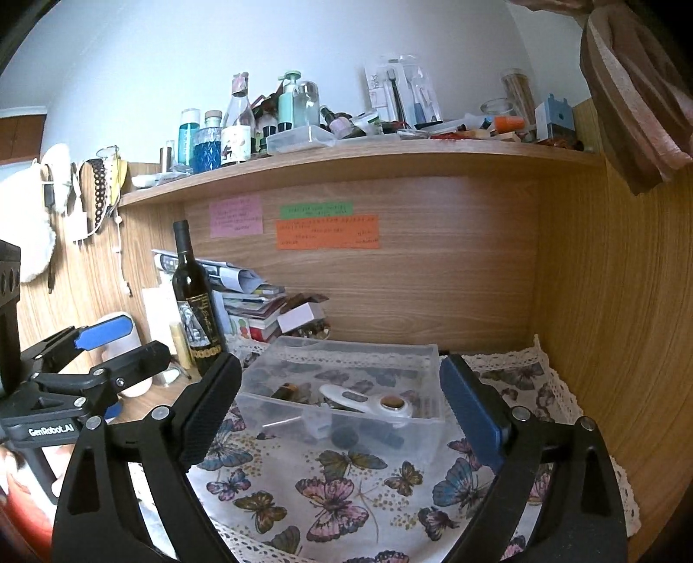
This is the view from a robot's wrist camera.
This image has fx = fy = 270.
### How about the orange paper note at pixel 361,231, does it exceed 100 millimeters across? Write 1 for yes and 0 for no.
0

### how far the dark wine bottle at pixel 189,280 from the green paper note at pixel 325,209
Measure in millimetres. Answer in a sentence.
The direct distance between the dark wine bottle at pixel 189,280 and the green paper note at pixel 325,209 works out to 276 millimeters.

